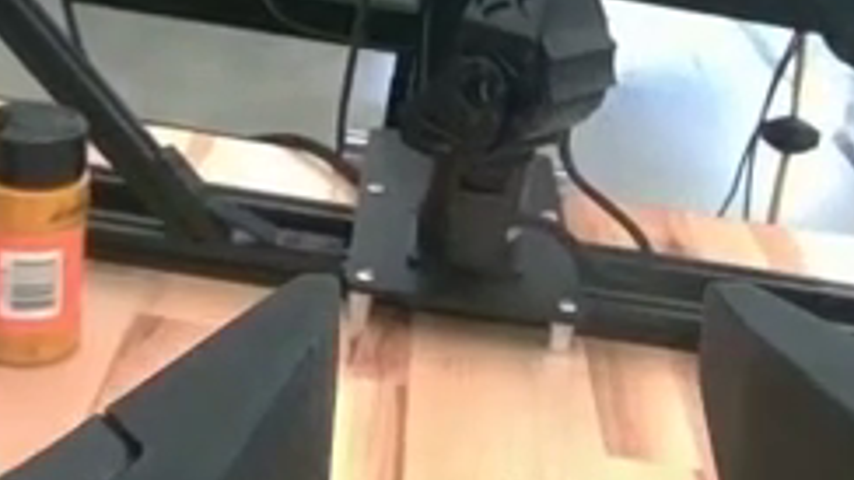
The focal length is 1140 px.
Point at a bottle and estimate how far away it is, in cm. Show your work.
Location: (29, 134)
Endpoints: (29, 363), (34, 104)
Size in pixels = √((34 − 29)² + (363 − 104)²) = 259 px
Real size ≈ 11.6 cm
Distance from the camera = focal length × real size ÷ size in pixels = 1140 × 11.6 ÷ 259 = 51.1 cm
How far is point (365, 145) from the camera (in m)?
0.775
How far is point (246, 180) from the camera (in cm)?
71.1
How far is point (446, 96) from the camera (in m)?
0.580
